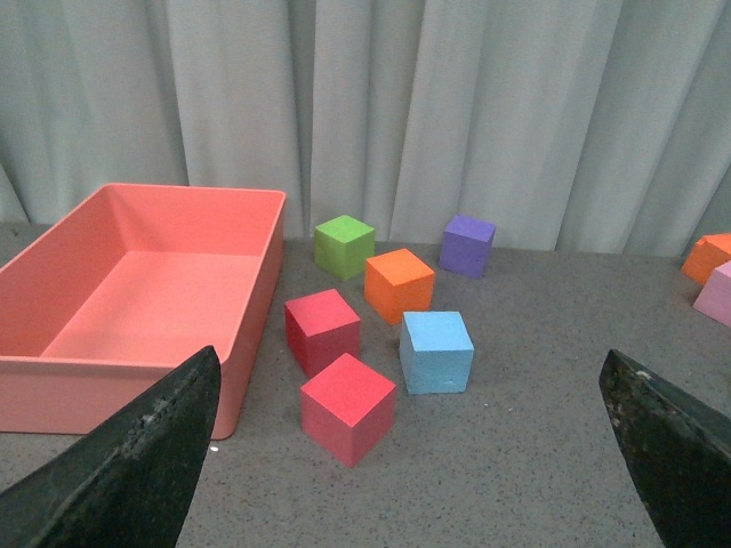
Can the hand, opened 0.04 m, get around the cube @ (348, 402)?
no
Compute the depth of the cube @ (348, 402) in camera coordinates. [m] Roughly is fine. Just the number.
0.37
